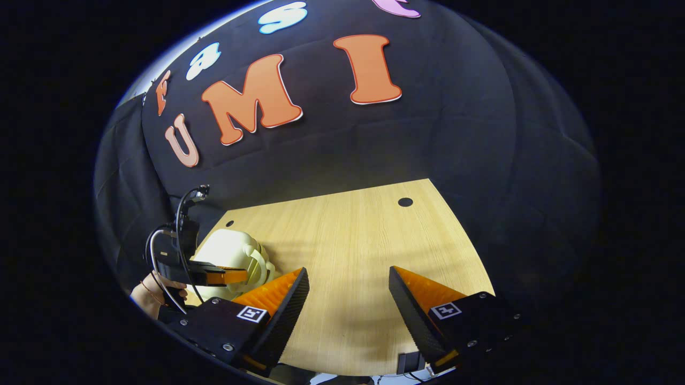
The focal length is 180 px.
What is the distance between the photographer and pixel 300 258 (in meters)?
0.503

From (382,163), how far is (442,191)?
35.1 centimetres

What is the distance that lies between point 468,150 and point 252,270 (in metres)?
0.857

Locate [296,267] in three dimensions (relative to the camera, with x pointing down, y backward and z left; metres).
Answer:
(0.240, -0.470, 0.142)

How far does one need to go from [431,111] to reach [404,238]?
50.0cm

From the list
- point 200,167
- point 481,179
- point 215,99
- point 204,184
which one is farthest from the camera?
point 204,184

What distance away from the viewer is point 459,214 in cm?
72.9

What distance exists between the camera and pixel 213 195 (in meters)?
0.776

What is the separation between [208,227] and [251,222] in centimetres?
45.4

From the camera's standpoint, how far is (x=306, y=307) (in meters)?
0.345

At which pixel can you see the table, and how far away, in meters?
(348, 240), 0.522 meters

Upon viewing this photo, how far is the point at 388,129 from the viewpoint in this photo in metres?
0.548

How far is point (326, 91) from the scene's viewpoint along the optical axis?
0.454 meters

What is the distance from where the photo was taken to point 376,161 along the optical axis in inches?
25.51

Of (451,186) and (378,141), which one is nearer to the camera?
(378,141)

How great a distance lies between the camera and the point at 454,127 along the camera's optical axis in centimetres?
50.8

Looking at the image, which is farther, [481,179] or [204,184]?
[204,184]

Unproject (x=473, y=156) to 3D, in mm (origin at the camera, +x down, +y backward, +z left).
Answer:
(-189, -542, -537)
